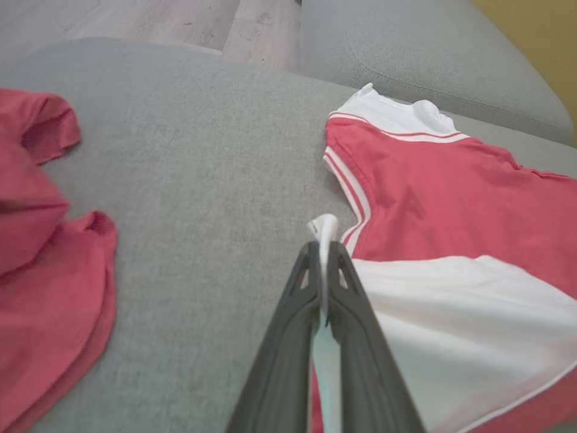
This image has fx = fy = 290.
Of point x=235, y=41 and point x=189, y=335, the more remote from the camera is point x=235, y=41.
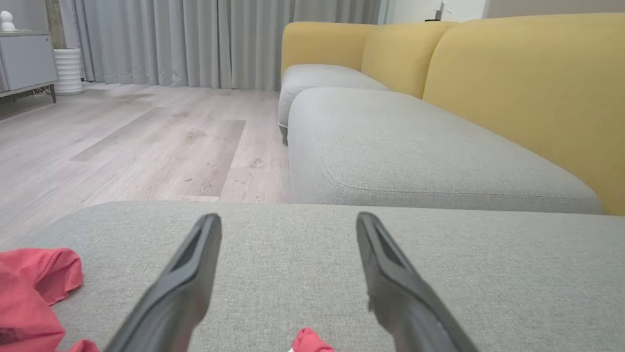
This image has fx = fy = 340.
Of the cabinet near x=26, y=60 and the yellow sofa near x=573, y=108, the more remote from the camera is the cabinet.
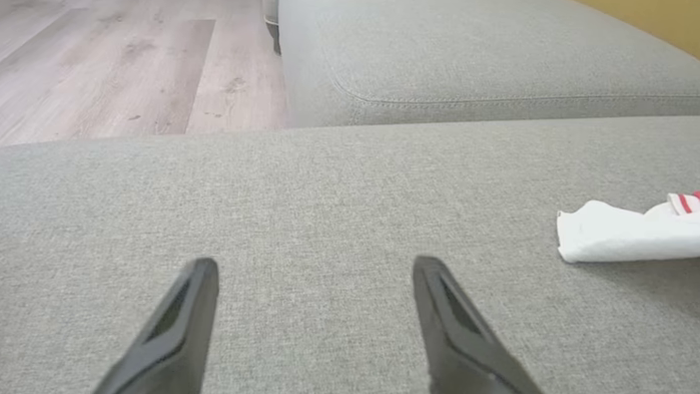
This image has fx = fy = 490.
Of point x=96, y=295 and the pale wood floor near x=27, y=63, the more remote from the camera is the pale wood floor near x=27, y=63.
